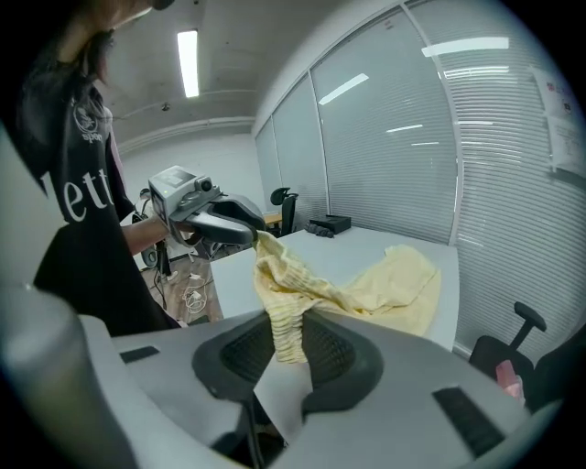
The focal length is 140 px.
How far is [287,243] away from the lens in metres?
0.87

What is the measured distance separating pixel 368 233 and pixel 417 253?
0.38 metres

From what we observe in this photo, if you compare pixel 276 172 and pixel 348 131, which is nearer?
pixel 348 131

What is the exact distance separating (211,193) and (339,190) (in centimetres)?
119.3

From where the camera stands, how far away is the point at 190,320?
3.608ft

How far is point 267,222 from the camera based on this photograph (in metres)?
1.57

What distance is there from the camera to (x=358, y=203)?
106.1 cm

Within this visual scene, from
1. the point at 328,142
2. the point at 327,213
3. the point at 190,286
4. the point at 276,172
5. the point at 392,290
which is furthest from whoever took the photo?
the point at 276,172

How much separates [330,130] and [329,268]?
1199mm

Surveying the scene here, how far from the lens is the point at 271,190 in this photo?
259.9 cm

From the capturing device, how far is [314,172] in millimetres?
1399

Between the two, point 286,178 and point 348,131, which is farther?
point 286,178

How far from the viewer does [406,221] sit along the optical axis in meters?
0.75

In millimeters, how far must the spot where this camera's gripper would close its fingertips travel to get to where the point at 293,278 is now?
23

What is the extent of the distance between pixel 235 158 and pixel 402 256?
3.30 metres

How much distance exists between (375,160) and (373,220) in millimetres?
439

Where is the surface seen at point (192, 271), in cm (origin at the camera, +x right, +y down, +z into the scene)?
(-172.8, 56.8, 201.5)

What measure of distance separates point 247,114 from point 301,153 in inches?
86.39

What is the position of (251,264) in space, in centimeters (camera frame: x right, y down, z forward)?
(-21.3, 13.0, 66.3)

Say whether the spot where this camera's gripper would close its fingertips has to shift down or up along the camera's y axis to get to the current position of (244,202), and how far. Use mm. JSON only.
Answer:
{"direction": "up", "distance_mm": 107}

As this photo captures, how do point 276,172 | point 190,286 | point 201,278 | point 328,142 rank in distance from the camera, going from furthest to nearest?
point 276,172 → point 201,278 → point 190,286 → point 328,142

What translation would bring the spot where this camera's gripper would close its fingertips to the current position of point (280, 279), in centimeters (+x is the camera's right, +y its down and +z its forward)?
(-0.5, -1.6, 1.5)

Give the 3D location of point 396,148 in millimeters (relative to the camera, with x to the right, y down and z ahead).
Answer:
(633, -557, 660)

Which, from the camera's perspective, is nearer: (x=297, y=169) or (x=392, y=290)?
(x=392, y=290)

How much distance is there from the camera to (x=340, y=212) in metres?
1.27

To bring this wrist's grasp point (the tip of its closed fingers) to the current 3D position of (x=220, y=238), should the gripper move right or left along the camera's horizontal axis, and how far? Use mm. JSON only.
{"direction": "left", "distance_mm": 85}

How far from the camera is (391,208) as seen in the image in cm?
82.6
